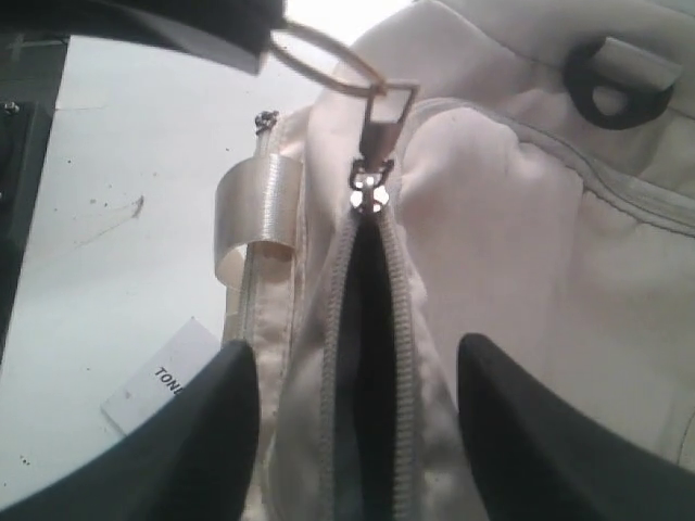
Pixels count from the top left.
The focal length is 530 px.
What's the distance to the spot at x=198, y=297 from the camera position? 0.333 metres
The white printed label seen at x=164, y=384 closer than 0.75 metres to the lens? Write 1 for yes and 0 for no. 1
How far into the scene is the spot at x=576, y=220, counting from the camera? 0.258 metres
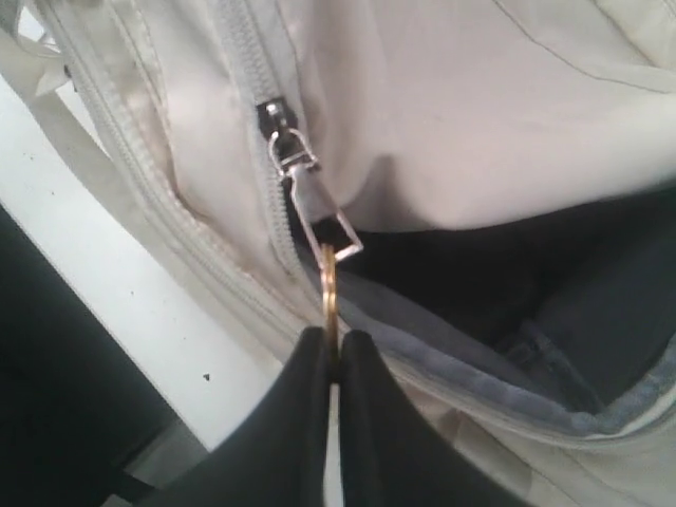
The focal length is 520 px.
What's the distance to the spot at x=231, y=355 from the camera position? 0.305 metres
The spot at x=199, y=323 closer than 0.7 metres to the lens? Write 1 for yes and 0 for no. 1
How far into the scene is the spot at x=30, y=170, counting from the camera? 0.304 metres
